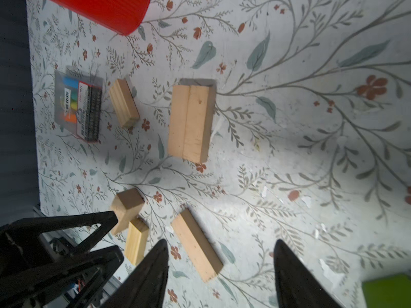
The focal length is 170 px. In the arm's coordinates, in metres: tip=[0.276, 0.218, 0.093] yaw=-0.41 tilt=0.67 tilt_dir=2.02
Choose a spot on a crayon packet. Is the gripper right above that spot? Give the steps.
Crayon packet: at (79, 107)
Going straight down, the gripper lands at: (264, 201)
Error right in the picture ≈ -0.315 m
Error up in the picture ≈ 0.112 m
Picture right, in the arm's axes = (cos(yaw), sin(yaw)) = (cos(-0.41), sin(-0.41)) = (0.917, -0.399)
Picture up, in the arm's axes = (-sin(yaw), cos(yaw)) = (0.399, 0.917)
Move = error right × picture right + error up × picture up = -0.315 × (0.917, -0.399) + 0.112 × (0.399, 0.917) = (-0.244, 0.228) m
Target = tip + move = (0.276, 0.218) + (-0.244, 0.228) = (0.032, 0.446) m
Length of the move = √((-0.244)² + 0.228²) = 0.334 m
Lined up (within 0.02 m)? 0.334 ≥ 0.02, so no
